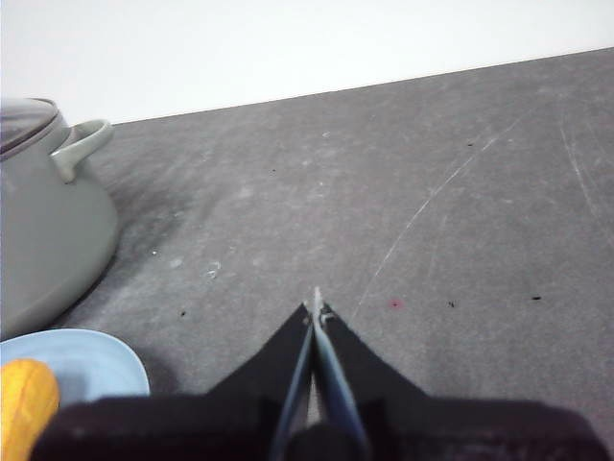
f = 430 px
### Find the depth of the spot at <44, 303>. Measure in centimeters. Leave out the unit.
31.4

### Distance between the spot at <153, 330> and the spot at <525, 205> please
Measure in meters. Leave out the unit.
0.311

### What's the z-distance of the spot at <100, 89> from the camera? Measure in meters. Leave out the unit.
0.771

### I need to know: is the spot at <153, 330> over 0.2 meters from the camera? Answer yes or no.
yes

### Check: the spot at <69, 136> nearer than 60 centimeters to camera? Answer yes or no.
yes

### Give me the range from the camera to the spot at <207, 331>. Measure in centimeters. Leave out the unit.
30.9

